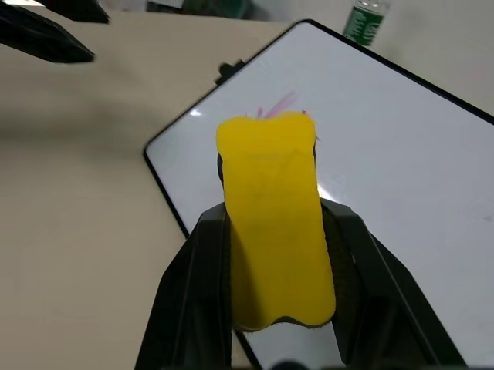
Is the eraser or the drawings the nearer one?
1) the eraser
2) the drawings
1

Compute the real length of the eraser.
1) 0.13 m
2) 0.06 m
2

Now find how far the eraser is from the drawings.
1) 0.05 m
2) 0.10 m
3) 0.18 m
3

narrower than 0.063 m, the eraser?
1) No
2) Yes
2

